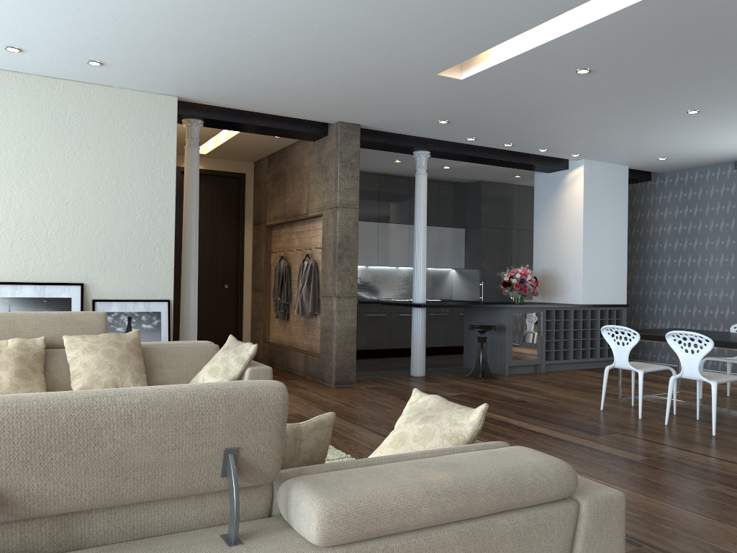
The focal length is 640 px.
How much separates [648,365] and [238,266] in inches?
234

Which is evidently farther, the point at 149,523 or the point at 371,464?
the point at 371,464

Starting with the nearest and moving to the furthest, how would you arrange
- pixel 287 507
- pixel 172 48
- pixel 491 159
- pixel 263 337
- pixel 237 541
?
pixel 237 541, pixel 287 507, pixel 172 48, pixel 491 159, pixel 263 337

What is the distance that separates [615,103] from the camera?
6.28 meters

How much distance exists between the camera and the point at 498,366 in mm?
8524

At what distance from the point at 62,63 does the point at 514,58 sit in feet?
12.4

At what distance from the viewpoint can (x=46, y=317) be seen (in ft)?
14.5

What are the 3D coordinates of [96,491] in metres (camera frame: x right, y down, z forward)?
(-0.58, 0.46, 1.36)

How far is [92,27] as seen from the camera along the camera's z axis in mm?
4619

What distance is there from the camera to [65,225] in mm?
5827

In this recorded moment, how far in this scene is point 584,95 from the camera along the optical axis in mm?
6039

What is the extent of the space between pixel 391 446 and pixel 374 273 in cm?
858

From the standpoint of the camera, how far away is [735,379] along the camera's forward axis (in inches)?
209

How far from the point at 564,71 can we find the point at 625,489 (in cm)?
340

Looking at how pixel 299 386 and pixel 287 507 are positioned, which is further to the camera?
pixel 299 386

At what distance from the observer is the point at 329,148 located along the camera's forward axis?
737 centimetres

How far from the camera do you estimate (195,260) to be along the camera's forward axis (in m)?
6.81

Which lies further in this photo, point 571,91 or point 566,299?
point 566,299

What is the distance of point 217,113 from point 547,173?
17.0 feet

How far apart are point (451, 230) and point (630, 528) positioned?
8.35 metres

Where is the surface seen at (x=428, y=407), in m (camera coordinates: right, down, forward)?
(0.23, 0.51, 2.46)

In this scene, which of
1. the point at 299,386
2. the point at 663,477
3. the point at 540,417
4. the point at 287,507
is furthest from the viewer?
the point at 299,386

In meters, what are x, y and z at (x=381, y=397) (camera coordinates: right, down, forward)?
(0.14, 1.26, 6.65)
